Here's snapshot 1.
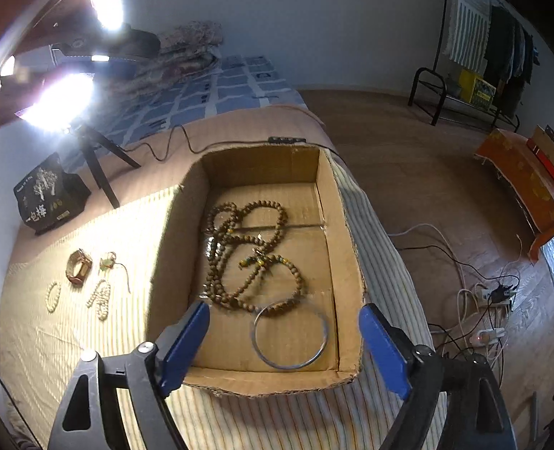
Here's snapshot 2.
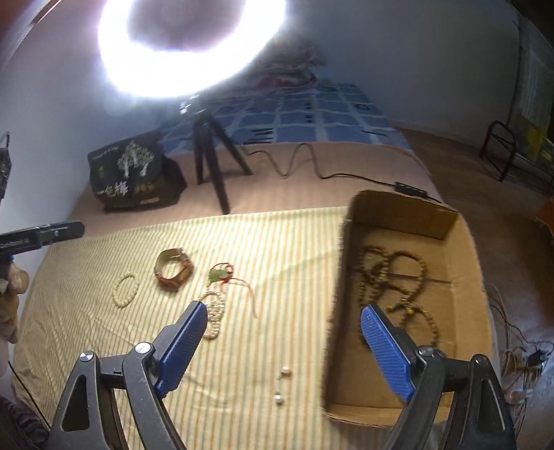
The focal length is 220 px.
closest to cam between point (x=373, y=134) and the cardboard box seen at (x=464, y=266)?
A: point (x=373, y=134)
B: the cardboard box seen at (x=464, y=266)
B
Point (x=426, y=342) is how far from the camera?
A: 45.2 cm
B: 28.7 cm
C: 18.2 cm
C
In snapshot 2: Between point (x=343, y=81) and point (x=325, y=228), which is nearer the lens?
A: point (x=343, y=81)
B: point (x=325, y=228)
B
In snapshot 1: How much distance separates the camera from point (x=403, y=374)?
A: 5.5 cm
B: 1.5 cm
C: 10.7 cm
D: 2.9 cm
A
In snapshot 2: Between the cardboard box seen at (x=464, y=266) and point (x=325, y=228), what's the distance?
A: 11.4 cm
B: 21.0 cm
B
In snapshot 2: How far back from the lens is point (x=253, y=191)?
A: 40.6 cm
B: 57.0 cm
A
